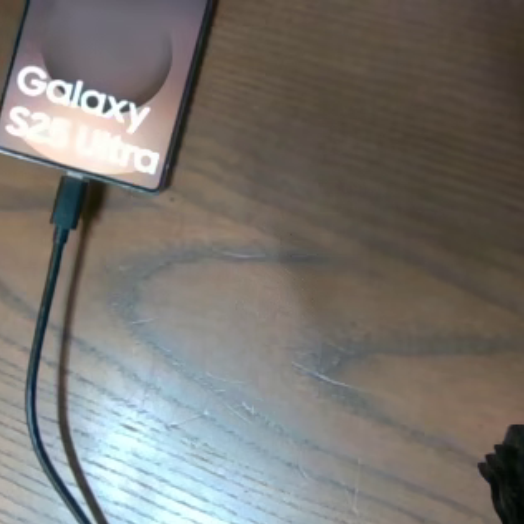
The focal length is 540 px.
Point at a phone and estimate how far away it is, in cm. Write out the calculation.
Position in the image: (106, 52)
Edges: (13, 52), (188, 98)
Span in the image = sqrt((188 - 13)**2 + (98 - 52)**2) = 181 px
True span ~ 8.9 cm
Distance from the camera = focal length * true span / span in the image = 540 * 8.9 / 181 = 26.6 cm
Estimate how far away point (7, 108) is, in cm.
25.5
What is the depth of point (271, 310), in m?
0.238
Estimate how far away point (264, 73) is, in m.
0.243
